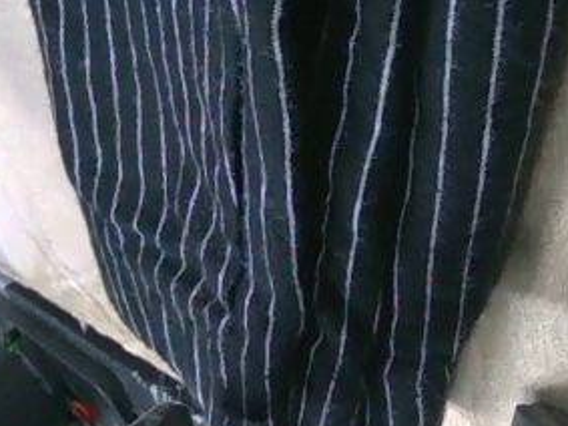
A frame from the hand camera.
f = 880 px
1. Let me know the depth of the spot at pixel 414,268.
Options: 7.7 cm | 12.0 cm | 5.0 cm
12.0 cm
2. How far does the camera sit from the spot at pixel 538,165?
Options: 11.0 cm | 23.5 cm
11.0 cm
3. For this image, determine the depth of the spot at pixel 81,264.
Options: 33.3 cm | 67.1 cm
33.3 cm
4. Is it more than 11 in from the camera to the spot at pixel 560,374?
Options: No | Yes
No
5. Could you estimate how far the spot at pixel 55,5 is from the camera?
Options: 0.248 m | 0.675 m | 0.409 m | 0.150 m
0.150 m
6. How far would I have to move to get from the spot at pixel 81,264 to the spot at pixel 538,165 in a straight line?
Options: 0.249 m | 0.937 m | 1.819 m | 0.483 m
0.249 m
